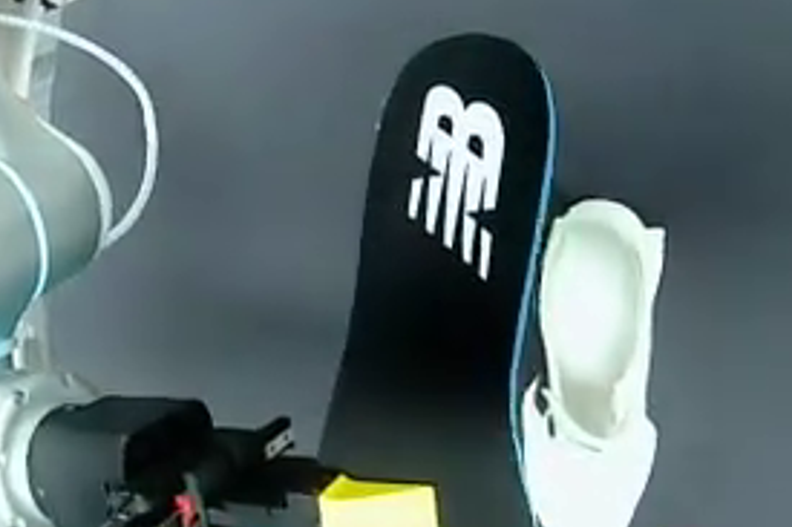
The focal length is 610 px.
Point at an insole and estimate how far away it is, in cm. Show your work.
Location: (444, 390)
Endpoints: (339, 369), (526, 374)
Span in the image = √((526 - 339)² + (374 - 369)²) = 187 px
True span ≈ 6.5 cm
Depth = focal length × true span / span in the image = 610 × 6.5 / 187 = 21.2 cm
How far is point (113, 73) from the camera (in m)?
0.683
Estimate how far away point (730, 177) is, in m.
0.453
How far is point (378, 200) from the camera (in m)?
0.199
